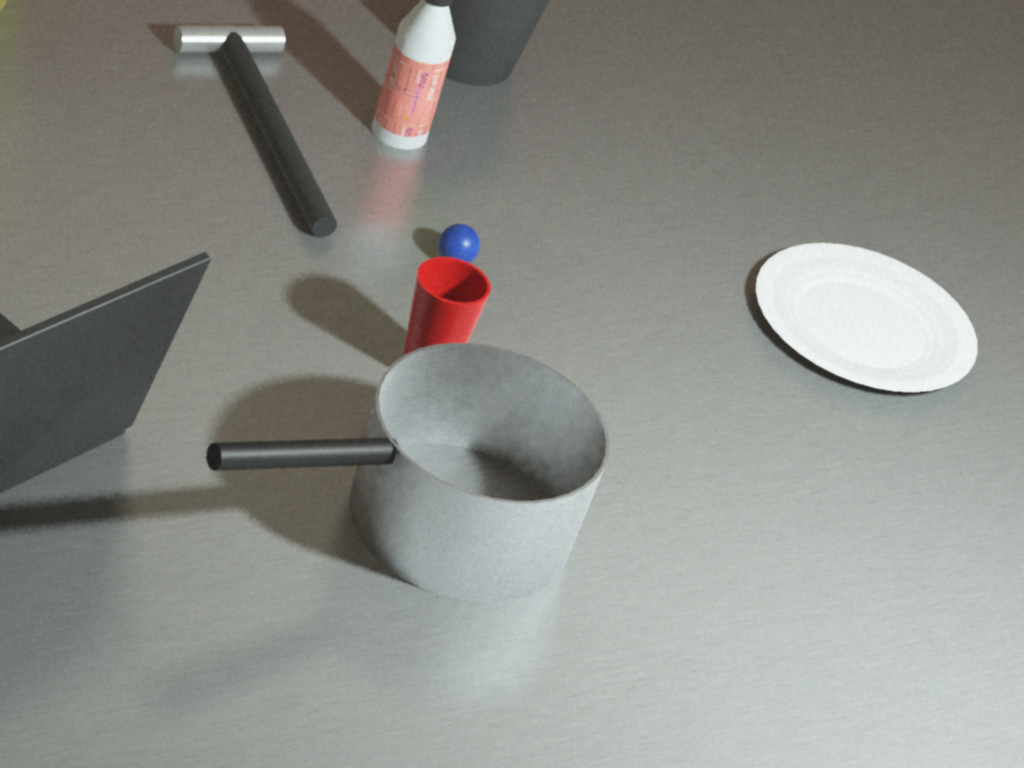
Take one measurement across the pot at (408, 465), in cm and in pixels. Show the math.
Real size ≈ 20.3 cm
Endpoints: (364, 544), (478, 344)
Size in pixels = sqrt((478 - 364)^2 + (544 - 344)^2) = 230 px
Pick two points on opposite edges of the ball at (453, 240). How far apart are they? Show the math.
Real size ≈ 3.8 cm
Endpoints: (440, 237), (479, 246)
Size in pixels = sqrt((479 - 440)^2 + (246 - 237)^2) = 40 px
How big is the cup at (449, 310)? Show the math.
Real size ≈ 6.0 cm
Endpoints: (412, 304), (479, 315)
Size in pixels = sqrt((479 - 412)^2 + (315 - 304)^2) = 68 px
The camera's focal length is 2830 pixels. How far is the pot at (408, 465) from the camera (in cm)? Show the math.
Distance from the camera = focal length * real size / size in pixels = 2830 * 20.3 / 230 = 249.8 cm
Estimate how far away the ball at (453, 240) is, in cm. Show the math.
Distance from the camera = focal length * real size / size in pixels = 2830 * 3.8 / 40 = 268.9 cm
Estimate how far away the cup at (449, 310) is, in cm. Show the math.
Distance from the camera = focal length * real size / size in pixels = 2830 * 6.0 / 68 = 249.7 cm
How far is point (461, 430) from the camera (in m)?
2.472
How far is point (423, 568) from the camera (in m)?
2.324
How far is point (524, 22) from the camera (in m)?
2.897
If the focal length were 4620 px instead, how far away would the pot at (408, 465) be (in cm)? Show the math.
Distance from the camera = focal length * real size / size in pixels = 4620 * 20.3 / 230 = 407.8 cm
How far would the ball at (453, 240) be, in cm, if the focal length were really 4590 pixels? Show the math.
Distance from the camera = focal length * real size / size in pixels = 4590 * 3.8 / 40 = 436.1 cm
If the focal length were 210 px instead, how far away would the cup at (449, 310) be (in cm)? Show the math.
Distance from the camera = focal length * real size / size in pixels = 210 * 6.0 / 68 = 18.5 cm
